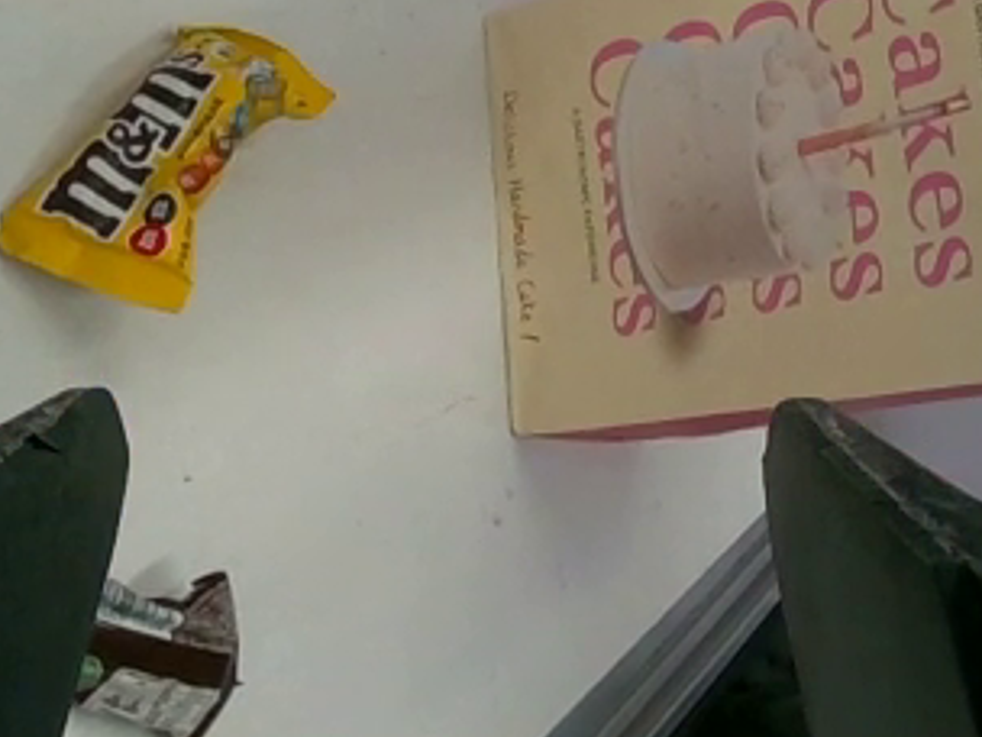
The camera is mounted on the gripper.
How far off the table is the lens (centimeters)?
36.9

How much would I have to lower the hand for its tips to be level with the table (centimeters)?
26.9

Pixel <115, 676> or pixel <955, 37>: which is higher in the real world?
pixel <955, 37>

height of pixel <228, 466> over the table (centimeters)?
0.0

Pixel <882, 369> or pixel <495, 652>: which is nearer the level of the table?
pixel <495, 652>

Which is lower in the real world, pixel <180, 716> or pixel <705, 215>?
pixel <180, 716>

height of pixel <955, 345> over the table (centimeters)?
20.5

